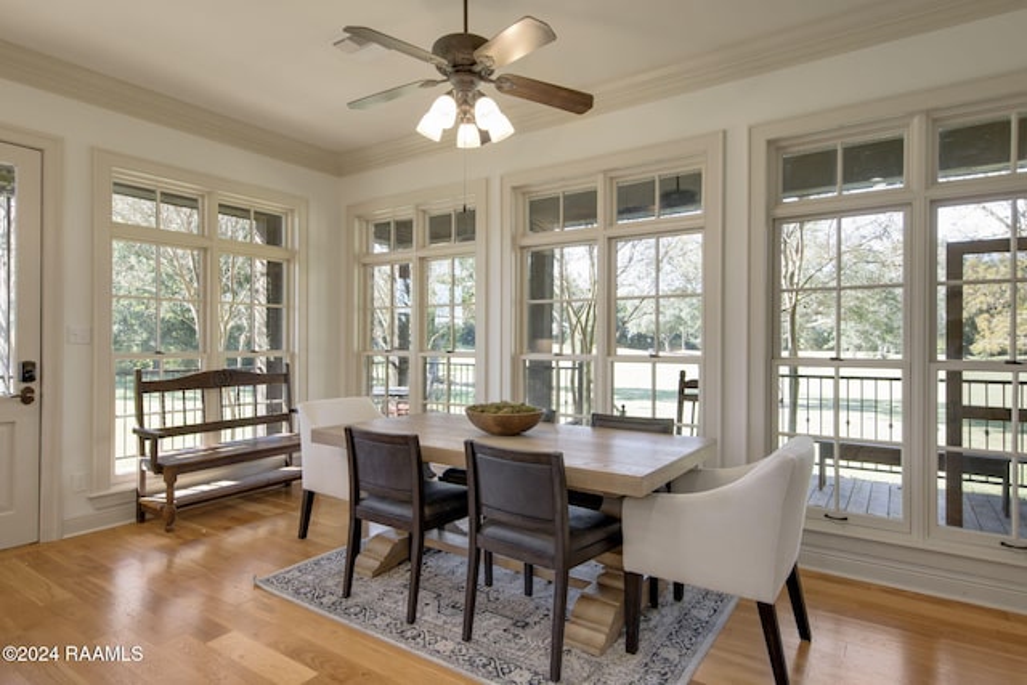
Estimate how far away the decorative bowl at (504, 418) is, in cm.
279.1
